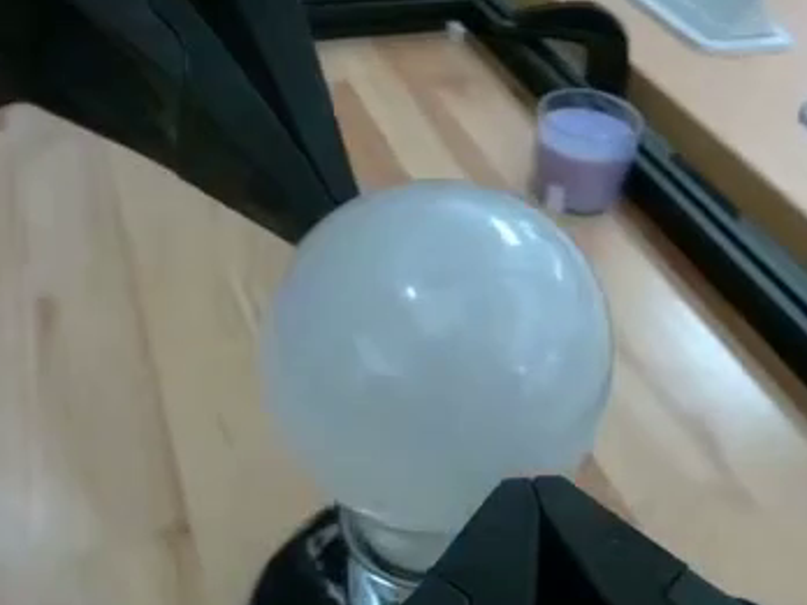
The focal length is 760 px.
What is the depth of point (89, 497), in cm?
24.2
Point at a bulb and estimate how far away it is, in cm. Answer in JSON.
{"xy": [434, 365], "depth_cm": 11.3}
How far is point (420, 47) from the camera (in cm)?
49.4
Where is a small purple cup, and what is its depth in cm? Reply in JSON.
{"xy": [587, 140], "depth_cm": 36.2}
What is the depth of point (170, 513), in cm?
24.1
